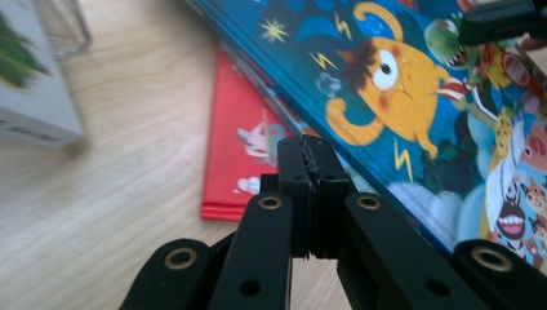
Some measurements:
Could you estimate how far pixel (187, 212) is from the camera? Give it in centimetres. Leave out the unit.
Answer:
15.4
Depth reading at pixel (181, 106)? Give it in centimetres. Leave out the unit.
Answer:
17.0
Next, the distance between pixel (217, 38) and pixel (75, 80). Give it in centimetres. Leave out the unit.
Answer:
9.0
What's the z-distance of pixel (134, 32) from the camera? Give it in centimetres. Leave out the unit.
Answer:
17.5
